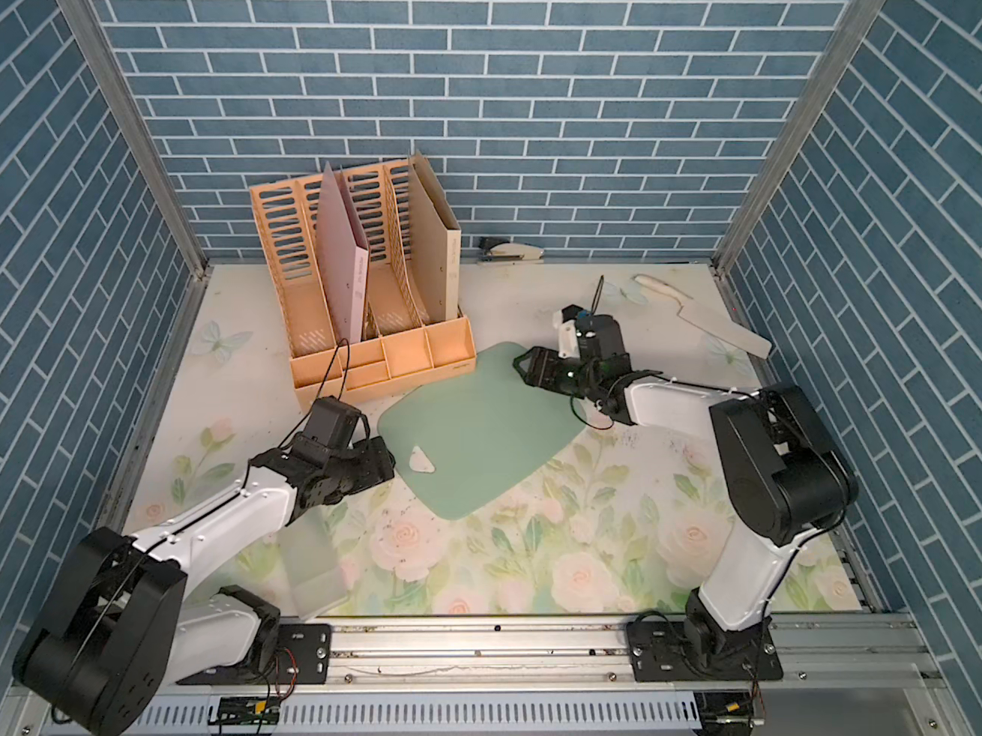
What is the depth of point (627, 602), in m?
0.800
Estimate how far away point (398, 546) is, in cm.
84.8
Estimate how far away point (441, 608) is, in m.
0.793
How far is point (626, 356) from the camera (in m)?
0.790
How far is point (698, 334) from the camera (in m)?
1.121
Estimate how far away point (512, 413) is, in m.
0.976
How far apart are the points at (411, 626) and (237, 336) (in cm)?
62.8
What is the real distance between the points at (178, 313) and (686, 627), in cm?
108.6
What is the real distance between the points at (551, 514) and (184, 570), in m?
0.589
